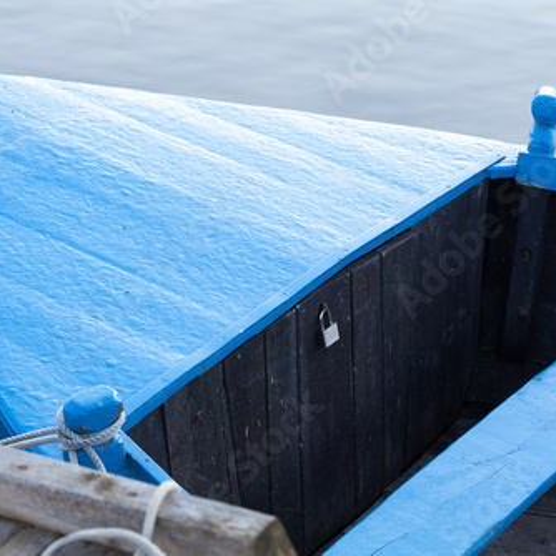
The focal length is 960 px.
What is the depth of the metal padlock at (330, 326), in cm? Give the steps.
Opposite edges: (322, 303), (330, 346)
Physical size ≈ 15.5 cm
Size in pixels = √((330 − 322)² + (346 − 303)²) = 44 px
Distance = focal length × physical size / size in pixels = 960 × 15.5 / 44 = 338.2 cm
